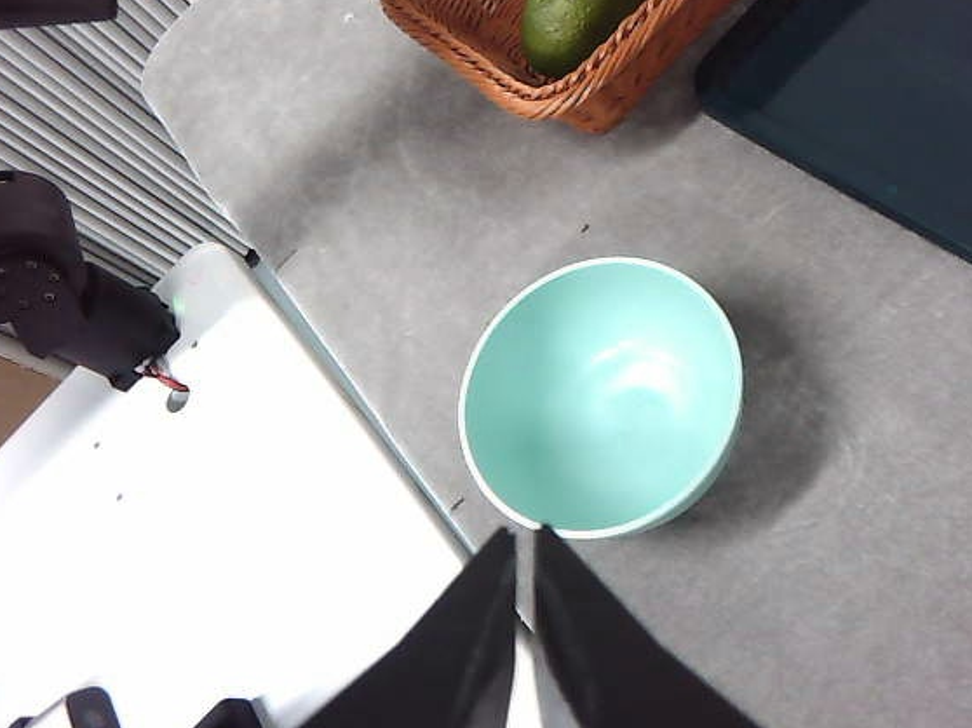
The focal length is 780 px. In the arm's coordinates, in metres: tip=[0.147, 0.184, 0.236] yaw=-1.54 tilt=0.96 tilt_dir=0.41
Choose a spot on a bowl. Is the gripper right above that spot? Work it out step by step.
Bowl: at (598, 394)
Spot straight below the gripper: (788, 689)
Gap right in the picture ≈ -0.065 m
Gap up in the picture ≈ 0.130 m
Picture right, in the arm's axes = (cos(yaw), sin(yaw)) = (cos(-1.54), sin(-1.54)) = (0.031, -1.000)
Picture up, in the arm's axes = (-sin(yaw), cos(yaw)) = (1.000, 0.031)
Move = gap right × picture right + gap up × picture up = -0.065 × (0.031, -1.000) + 0.130 × (1.000, 0.031) = (0.128, 0.069) m
New position = tip + move = (0.147, 0.184) + (0.128, 0.069) = (0.275, 0.253) m
Distance to move = √(0.128² + 0.069²) = 0.145 m
Lined up (within 0.02 m)? 0.145 ≥ 0.02, so no
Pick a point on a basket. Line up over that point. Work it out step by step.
Basket: at (612, 79)
Spot straight below the gripper: (788, 689)
Gap right in the picture ≈ -0.030 m
Gap up in the picture ≈ 0.266 m
Picture right, in the arm's axes = (cos(yaw), sin(yaw)) = (cos(-1.54), sin(-1.54)) = (0.031, -1.000)
Picture up, in the arm's axes = (-sin(yaw), cos(yaw)) = (1.000, 0.031)
Move = gap right × picture right + gap up × picture up = -0.030 × (0.031, -1.000) + 0.266 × (1.000, 0.031) = (0.265, 0.038) m
New position = tip + move = (0.147, 0.184) + (0.265, 0.038) = (0.412, 0.222) m
Distance to move = √(0.265² + 0.038²) = 0.268 m
Already lined up (within 0.02 m)? 0.268 ≥ 0.02, so no
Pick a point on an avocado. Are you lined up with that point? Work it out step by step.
Avocado: at (580, 0)
Spot straight below the gripper: (788, 689)
Gap right in the picture ≈ -0.040 m
Gap up in the picture ≈ 0.314 m
Picture right, in the arm's axes = (cos(yaw), sin(yaw)) = (cos(-1.54), sin(-1.54)) = (0.031, -1.000)
Picture up, in the arm's axes = (-sin(yaw), cos(yaw)) = (1.000, 0.031)
Move = gap right × picture right + gap up × picture up = -0.040 × (0.031, -1.000) + 0.314 × (1.000, 0.031) = (0.313, 0.050) m
New position = tip + move = (0.147, 0.184) + (0.313, 0.050) = (0.460, 0.234) m
Distance to move = √(0.313² + 0.050²) = 0.317 m
Lined up (within 0.02 m)? 0.317 ≥ 0.02, so no
